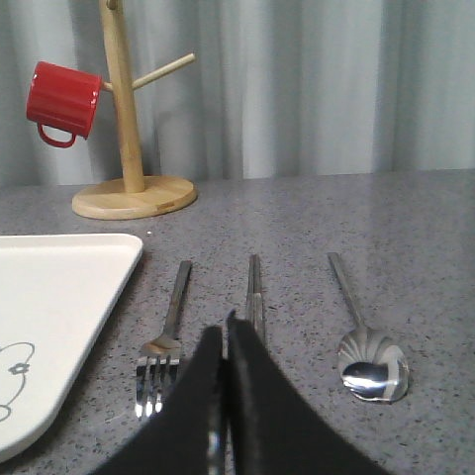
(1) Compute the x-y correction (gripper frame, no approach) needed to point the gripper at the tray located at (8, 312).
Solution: Left by 0.156 meters, down by 0.111 meters.
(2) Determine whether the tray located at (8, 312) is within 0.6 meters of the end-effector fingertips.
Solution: Yes.
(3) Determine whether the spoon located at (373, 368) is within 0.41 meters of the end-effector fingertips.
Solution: Yes.
